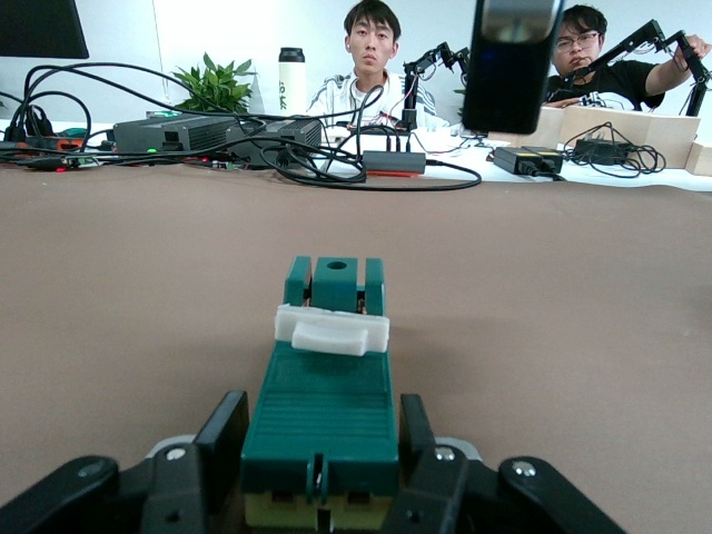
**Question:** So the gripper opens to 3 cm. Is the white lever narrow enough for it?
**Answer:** yep

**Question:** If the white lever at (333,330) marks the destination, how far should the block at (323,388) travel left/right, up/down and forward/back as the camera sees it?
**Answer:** right by 0.3 cm, up by 1.8 cm, forward by 0.3 cm

